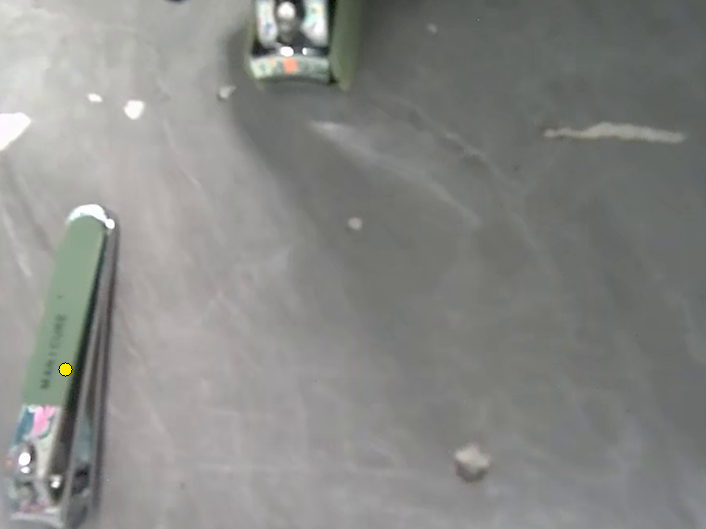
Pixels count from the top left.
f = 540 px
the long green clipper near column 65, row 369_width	1.7 centimeters
